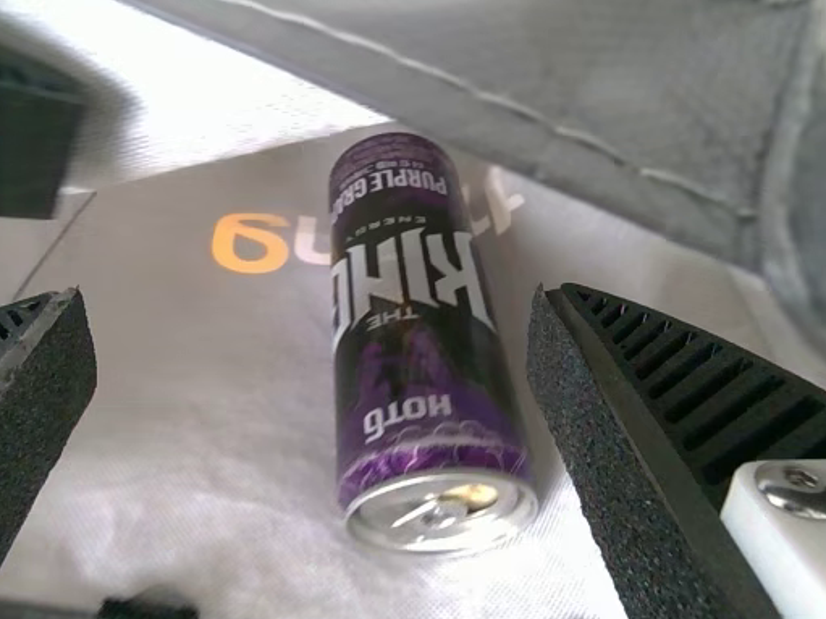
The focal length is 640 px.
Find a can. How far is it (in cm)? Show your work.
Position in the image: (422, 362)
Edge pixels: (334, 364), (495, 330)
Span in pixels = sqrt((495 - 334)**2 + (364 - 330)**2) = 165 px
Physical span ~ 5.7 cm
Depth = focal length * physical span / span in pixels = 640 * 5.7 / 165 = 22.1 cm
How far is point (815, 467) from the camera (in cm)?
6.2
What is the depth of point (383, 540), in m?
0.20
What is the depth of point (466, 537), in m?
0.19
